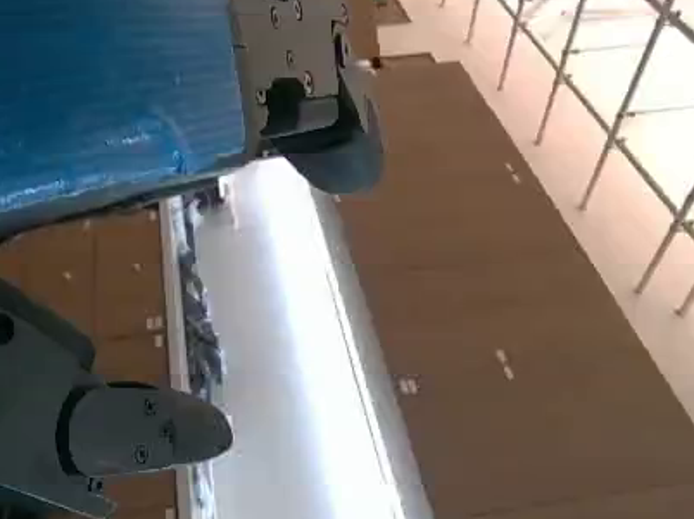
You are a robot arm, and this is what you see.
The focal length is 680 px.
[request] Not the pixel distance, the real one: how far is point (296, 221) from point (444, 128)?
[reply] About 2.5 ft.
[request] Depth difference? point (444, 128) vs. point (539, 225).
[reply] About 1.4 ft.
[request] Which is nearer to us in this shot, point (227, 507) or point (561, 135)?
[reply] Point (227, 507) is closer.
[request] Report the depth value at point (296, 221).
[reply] Close to 10.2 ft.
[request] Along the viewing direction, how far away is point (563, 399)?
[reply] 6.6 ft from the camera.
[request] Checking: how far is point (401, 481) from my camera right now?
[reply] I'd say 6.2 ft.
